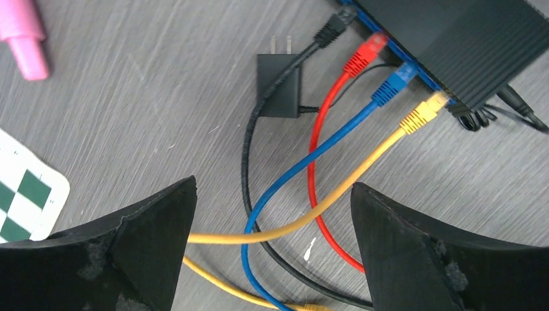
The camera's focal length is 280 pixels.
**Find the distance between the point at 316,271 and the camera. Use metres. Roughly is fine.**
Maybe 0.27 m.

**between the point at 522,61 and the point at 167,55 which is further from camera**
The point at 167,55 is the farther one.

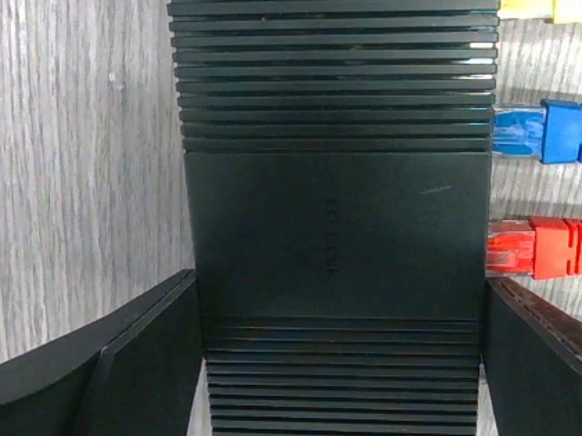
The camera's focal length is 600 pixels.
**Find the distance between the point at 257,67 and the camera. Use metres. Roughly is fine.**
Maybe 0.12 m.

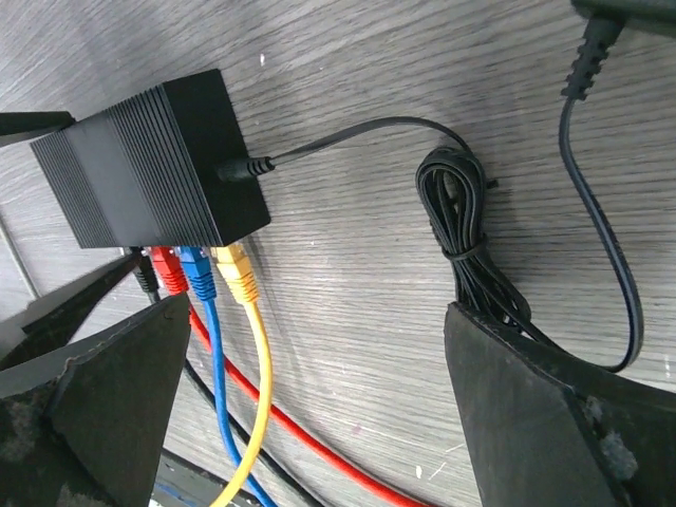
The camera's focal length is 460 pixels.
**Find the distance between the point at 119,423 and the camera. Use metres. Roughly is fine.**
Maybe 0.10 m.

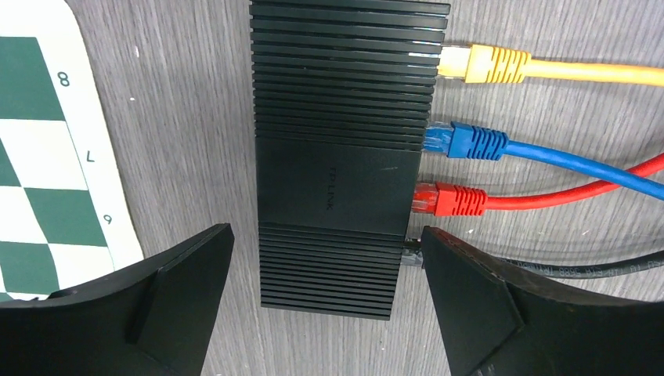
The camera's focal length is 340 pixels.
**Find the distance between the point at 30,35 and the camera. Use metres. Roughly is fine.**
Maybe 0.14 m.

